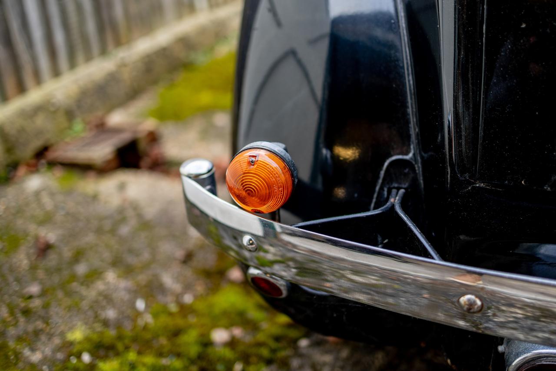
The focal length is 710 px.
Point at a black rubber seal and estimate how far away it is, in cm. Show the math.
Location: (276, 152)
Endpoints: (253, 141), (297, 168)
Size in pixels = sqrt((297 - 253)**2 + (168 - 141)**2) = 52 px
True size ~ 5.4 cm
Depth = focal length * true size / size in pixels = 710 * 5.4 / 52 = 73.7 cm
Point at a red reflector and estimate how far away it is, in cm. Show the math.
Location: (267, 287)
Endpoints: (250, 278), (282, 295)
Size in pixels = sqrt((282 - 250)**2 + (295 - 278)**2) = 36 px
True size ~ 4.3 cm
Depth = focal length * true size / size in pixels = 710 * 4.3 / 36 = 84.8 cm
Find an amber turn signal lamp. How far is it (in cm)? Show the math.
Location: (261, 177)
Endpoints: (243, 208), (281, 144)
Size in pixels = sqrt((281 - 243)**2 + (208 - 144)**2) = 74 px
True size ~ 7.8 cm
Depth = focal length * true size / size in pixels = 710 * 7.8 / 74 = 74.8 cm
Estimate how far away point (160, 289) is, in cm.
114.3
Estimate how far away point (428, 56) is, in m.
0.787
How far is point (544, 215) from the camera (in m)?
0.732
